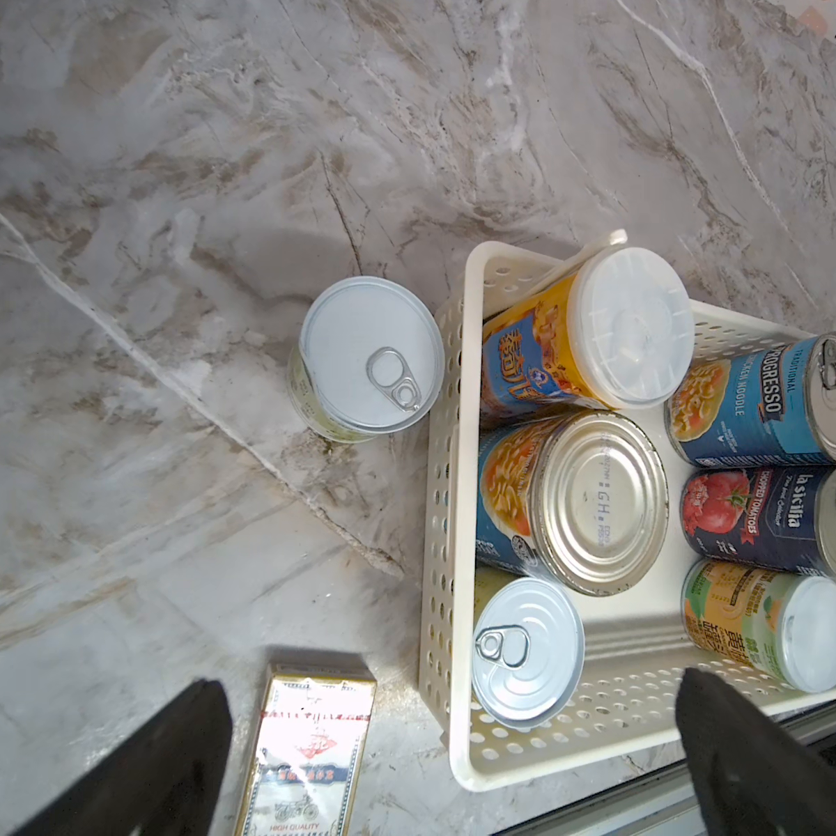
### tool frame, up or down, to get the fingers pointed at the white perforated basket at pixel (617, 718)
Down.

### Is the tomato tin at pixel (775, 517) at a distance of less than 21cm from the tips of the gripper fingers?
Nope.

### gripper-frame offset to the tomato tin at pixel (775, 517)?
Right by 22.5cm, down by 10.8cm and forward by 20.5cm.

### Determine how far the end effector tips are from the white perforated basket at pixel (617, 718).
Roughly 23.7cm.

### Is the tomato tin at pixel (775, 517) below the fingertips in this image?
Nope.

